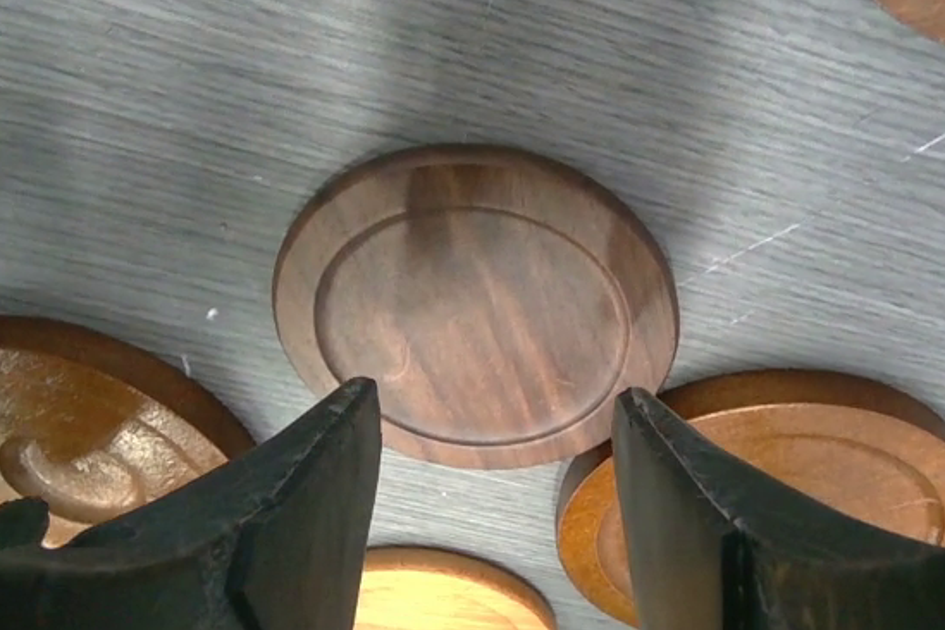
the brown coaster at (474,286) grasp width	87mm.
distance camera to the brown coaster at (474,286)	158mm.
